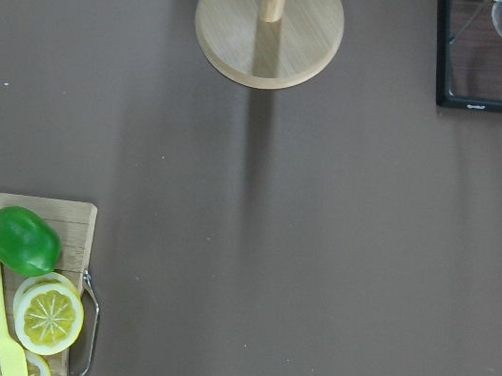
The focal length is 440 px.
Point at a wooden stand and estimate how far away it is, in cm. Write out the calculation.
Location: (263, 43)
Edge pixels: (199, 44), (339, 44)
Span in the image = 339 − 199 = 140 px
Real span ≈ 13.8 cm
Distance = focal length × real span ÷ span in the image = 440 × 13.8 ÷ 140 = 43.4 cm
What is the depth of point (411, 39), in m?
0.442
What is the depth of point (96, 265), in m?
0.411
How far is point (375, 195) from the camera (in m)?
0.413
